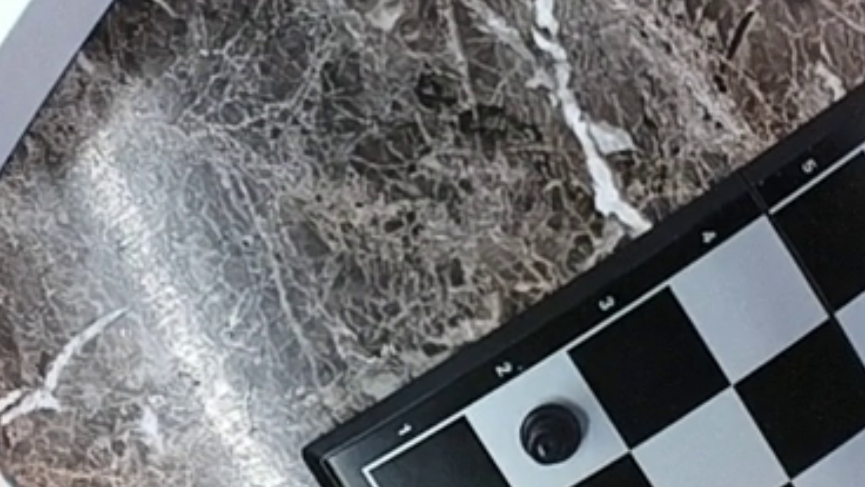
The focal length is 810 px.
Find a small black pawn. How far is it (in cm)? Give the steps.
Position in the image: (548, 431)
Edges: (530, 455), (573, 411)
Apparent size = √((573 − 530)² + (455 − 411)²) = 62 px
Real size ≈ 1.6 cm
Depth = focal length × real size / apparent size = 810 × 1.6 / 62 = 20.9 cm
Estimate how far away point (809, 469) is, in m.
0.19
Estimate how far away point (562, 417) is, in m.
0.20
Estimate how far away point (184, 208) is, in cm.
24.0
